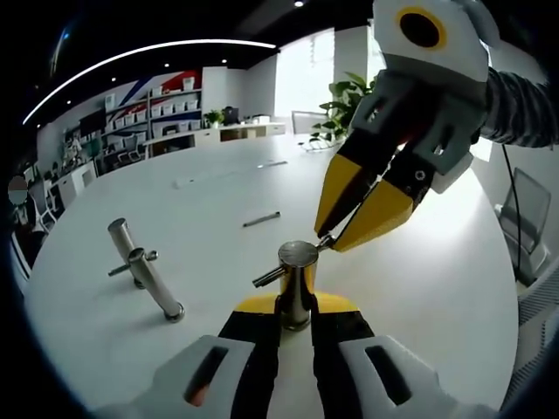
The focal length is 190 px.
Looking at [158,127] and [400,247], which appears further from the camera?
[158,127]

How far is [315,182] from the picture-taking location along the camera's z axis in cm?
36.6

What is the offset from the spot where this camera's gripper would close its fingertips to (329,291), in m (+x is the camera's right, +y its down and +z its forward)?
(0.028, 0.007, 0.026)

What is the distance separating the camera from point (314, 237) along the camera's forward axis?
207 millimetres

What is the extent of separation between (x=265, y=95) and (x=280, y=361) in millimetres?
5177

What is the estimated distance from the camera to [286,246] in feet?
0.306

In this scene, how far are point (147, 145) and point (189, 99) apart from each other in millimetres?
2704

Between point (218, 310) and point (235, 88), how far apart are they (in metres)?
5.946

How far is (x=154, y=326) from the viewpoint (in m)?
0.093

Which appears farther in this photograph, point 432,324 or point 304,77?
point 304,77

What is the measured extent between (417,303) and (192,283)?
7.95 inches

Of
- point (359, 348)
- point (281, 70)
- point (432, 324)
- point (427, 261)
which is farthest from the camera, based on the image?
point (281, 70)

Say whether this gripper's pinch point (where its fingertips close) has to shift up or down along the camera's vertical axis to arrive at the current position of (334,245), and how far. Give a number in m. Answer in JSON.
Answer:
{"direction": "up", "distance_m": 0.041}

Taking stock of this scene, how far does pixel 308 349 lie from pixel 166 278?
14.0 centimetres

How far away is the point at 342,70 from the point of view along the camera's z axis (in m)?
2.168

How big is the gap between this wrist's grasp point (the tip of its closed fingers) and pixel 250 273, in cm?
5.9

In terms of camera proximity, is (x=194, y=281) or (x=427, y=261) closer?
(x=194, y=281)

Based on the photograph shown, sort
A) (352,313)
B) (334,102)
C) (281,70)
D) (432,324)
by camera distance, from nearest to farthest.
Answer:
(352,313) → (432,324) → (334,102) → (281,70)

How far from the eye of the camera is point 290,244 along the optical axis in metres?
0.094

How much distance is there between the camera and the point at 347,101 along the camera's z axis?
2.197 feet

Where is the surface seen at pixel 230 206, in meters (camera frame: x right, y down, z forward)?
(-0.092, -0.010, 0.267)

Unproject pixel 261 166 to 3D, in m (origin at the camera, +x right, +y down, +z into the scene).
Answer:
(-0.077, -0.120, 0.459)

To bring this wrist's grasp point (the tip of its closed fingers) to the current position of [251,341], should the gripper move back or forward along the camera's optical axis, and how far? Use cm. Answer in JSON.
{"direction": "back", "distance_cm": 5.6}

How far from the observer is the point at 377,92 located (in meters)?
0.098

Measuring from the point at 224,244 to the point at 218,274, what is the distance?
43 millimetres

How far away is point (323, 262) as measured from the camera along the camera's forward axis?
0.568ft

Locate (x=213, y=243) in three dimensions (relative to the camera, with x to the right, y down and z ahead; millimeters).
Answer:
(-87, 34, 190)
